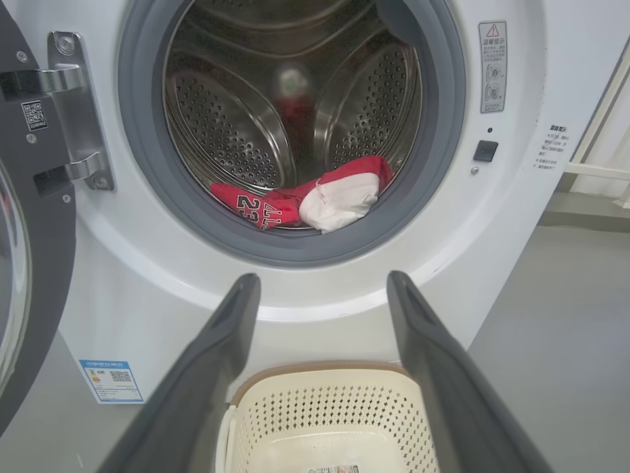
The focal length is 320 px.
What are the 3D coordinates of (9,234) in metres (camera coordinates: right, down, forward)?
(-0.159, -0.001, 0.162)

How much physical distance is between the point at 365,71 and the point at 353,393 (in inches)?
20.38

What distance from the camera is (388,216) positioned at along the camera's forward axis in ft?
1.180

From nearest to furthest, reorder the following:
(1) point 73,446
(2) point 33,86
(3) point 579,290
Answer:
(2) point 33,86
(1) point 73,446
(3) point 579,290

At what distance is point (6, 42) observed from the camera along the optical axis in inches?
7.48

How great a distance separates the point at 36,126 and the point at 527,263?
44.43 inches

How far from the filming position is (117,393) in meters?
0.481

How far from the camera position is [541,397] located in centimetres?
58.3

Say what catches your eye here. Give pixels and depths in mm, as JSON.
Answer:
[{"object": "steel door hinge", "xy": [69, 112], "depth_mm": 254}]

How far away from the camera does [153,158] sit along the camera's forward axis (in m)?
0.299

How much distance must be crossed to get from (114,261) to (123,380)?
0.226 m

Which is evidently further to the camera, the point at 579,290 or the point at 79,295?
the point at 579,290

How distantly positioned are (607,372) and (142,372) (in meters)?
0.884

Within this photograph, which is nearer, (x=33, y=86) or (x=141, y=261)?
(x=33, y=86)

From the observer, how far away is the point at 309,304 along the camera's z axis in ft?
1.378

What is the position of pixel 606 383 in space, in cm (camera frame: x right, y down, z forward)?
(58.9, 29.8, 61.9)

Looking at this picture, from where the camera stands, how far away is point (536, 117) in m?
0.290

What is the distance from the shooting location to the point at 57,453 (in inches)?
17.75
